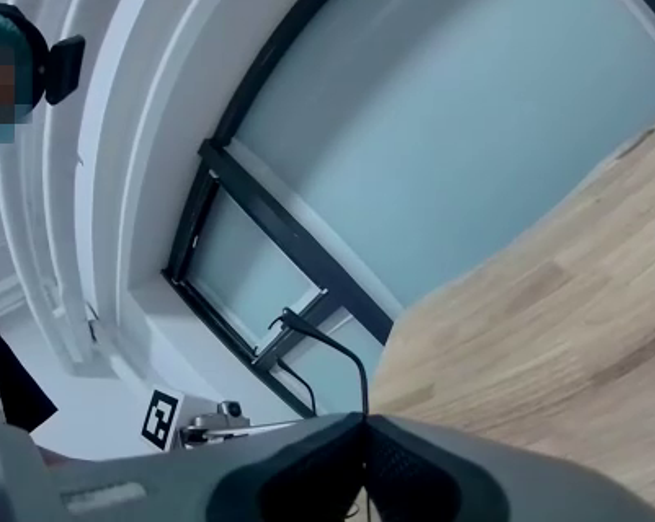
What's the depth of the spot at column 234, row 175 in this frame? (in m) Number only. 1.112
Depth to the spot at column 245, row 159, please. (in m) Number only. 1.175
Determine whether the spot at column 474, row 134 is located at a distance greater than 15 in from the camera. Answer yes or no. Yes
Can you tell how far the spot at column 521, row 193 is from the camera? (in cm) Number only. 73.3
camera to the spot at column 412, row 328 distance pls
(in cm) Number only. 52.3
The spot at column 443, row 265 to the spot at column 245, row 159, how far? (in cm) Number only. 103.8
